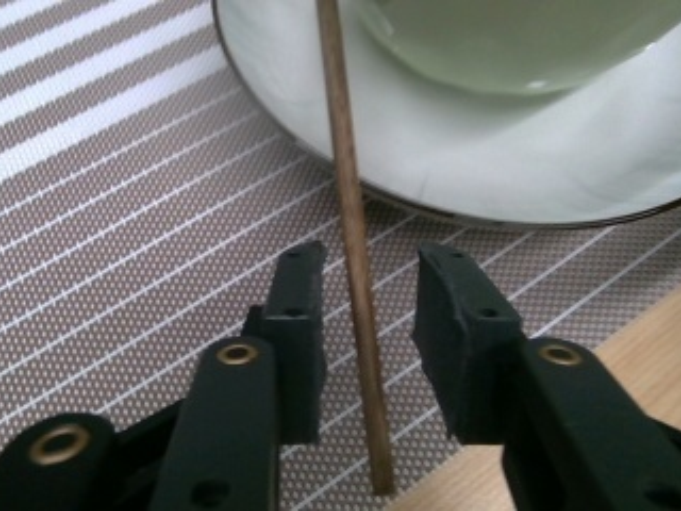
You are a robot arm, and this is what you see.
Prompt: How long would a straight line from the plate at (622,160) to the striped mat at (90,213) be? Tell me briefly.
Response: Around 6.7 inches.

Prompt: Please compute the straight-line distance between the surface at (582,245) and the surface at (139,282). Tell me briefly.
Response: Close to 5.5 inches.

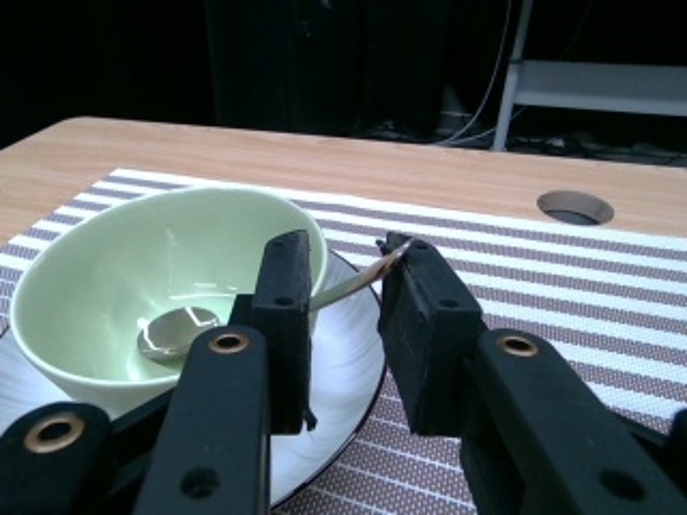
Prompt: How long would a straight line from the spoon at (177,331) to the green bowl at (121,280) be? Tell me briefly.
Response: Around 1.5 inches.

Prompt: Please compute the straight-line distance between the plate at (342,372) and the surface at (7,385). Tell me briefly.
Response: Close to 5.8 inches.

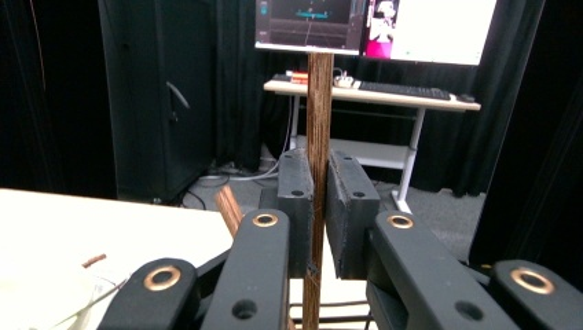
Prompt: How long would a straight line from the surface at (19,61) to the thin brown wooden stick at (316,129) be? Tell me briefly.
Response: Around 59.8 inches.

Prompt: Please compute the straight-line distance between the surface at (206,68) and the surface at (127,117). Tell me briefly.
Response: Close to 24.3 inches.

